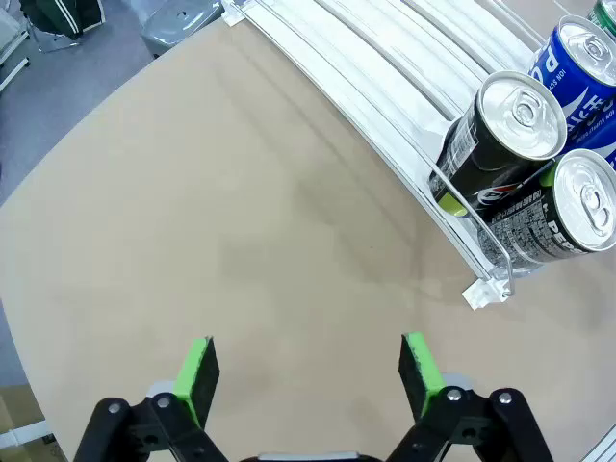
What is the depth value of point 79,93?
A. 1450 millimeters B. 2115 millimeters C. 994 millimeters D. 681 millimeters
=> A. 1450 millimeters
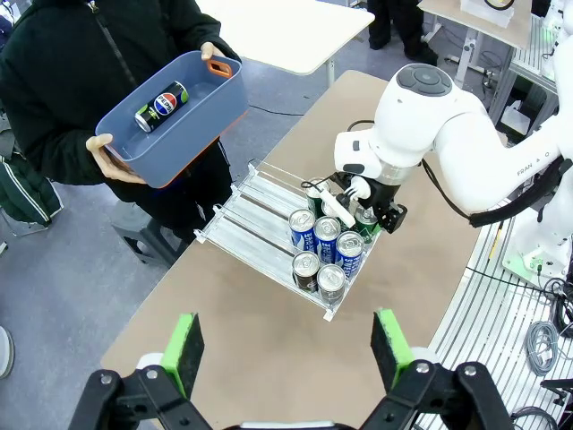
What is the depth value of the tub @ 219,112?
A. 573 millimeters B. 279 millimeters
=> A. 573 millimeters
